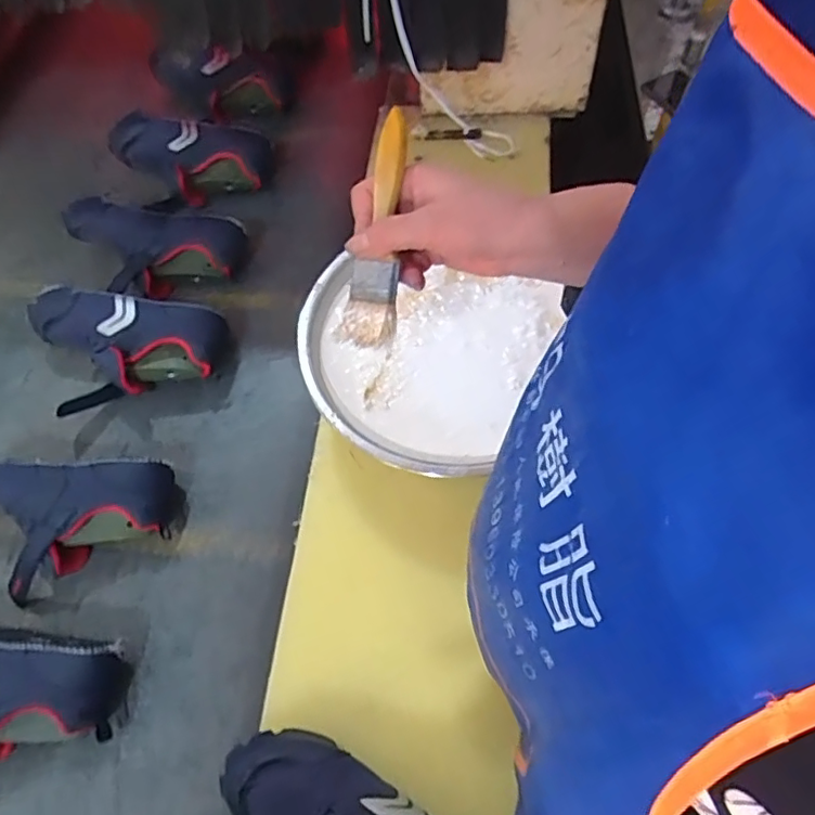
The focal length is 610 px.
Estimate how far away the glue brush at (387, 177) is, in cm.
40.8
